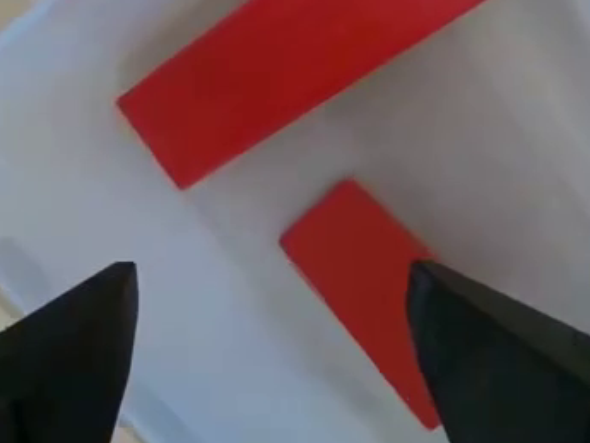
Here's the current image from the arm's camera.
1. What's the distance from my viewpoint to the long bar seen at (315,33)?
120mm
2. how far away is point (188,399) from the camera in this shot
197mm
3. I'd like the distance from the camera to point (566,413).
69mm
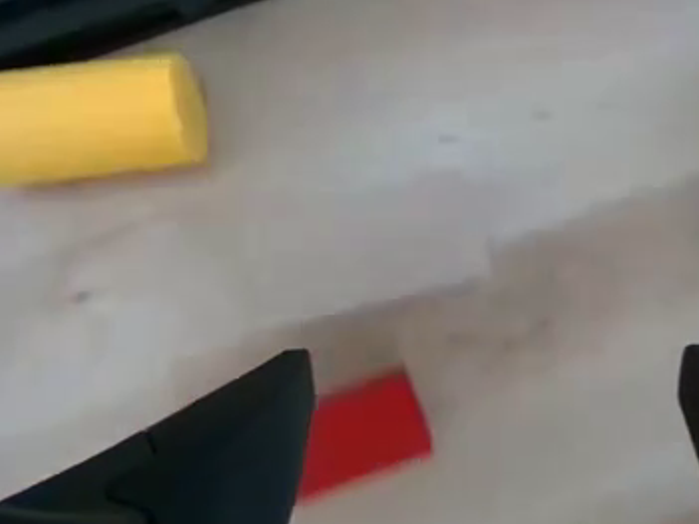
4. What's the distance from my viewpoint to the yellow cylinder seen at (70,116)?
176mm
5. how far away is point (196,204) from the camera in this shot
205mm
6. I'd like the distance from the camera to point (548,118).
197mm
